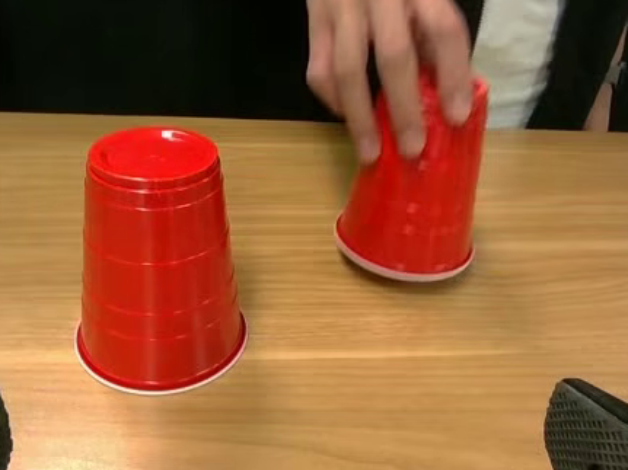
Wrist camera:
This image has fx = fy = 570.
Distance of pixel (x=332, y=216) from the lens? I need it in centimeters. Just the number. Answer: 45.5
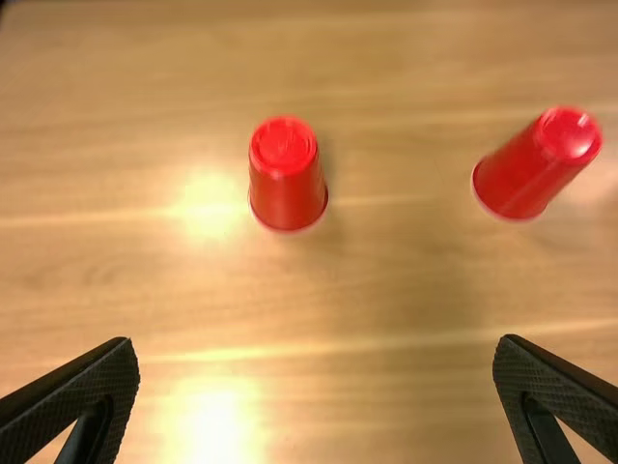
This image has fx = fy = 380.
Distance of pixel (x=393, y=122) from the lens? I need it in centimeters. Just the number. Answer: 49.1
